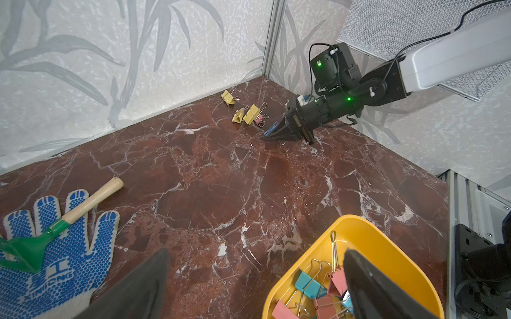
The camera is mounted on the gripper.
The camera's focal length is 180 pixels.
Distance from the fingertips to the blue-dotted glove at (50,294): 31.2cm.
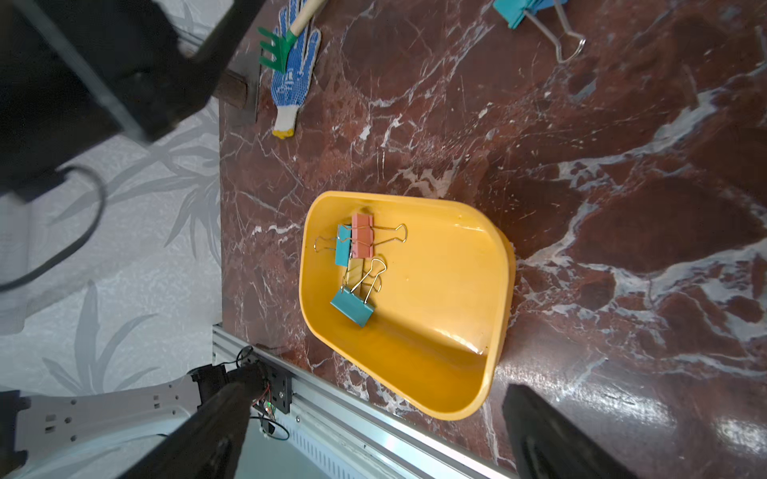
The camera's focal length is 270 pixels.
Distance from the fingertips to the pink clip at (360,220): 25.0cm.
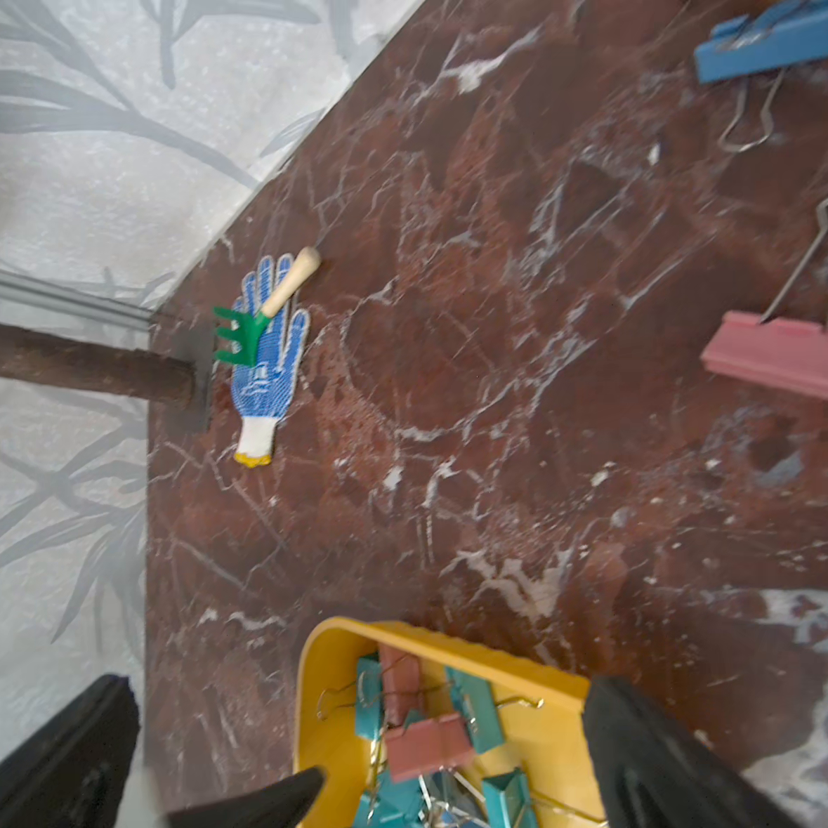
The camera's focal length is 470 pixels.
Distance from the fingertips to the blue clip at (796,33): 31.0cm.
